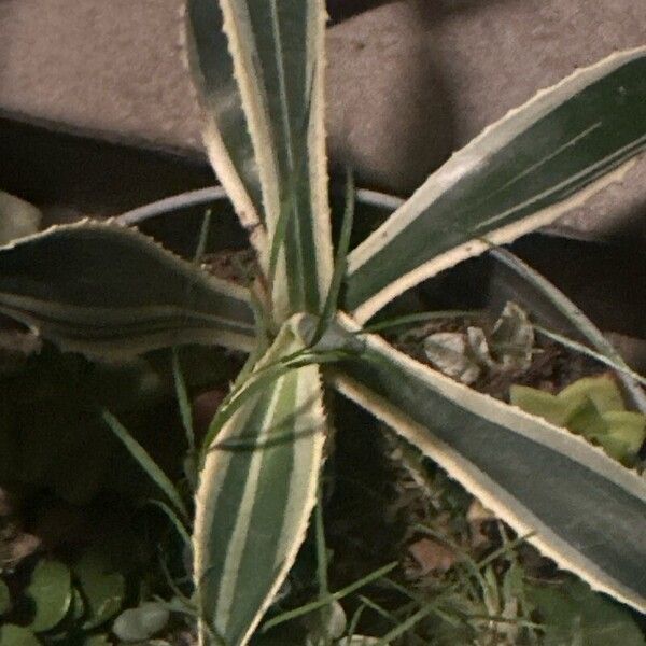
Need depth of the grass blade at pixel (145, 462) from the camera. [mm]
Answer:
Roughly 779 mm.
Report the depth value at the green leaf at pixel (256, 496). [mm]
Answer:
It's 753 mm away.
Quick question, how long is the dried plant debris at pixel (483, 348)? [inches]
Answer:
It's about 2.7 in long.
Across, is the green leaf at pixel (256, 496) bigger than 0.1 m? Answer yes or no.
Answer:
No
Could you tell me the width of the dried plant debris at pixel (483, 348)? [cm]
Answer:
My estimate is 2.9 cm.
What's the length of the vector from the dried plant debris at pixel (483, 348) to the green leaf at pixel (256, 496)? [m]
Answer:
Around 0.253 m.
